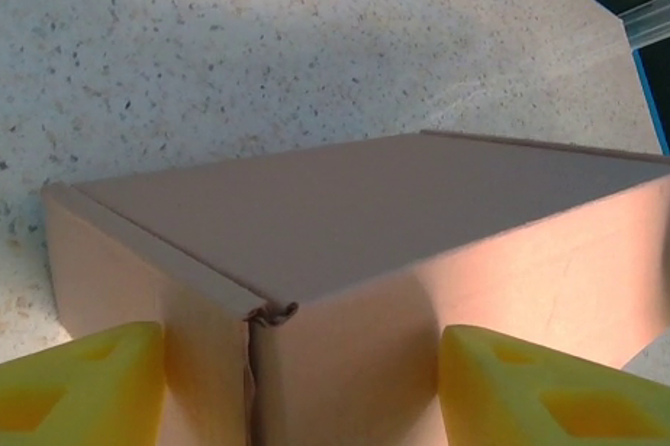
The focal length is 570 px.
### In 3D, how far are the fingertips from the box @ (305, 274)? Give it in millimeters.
18 mm, roughly.

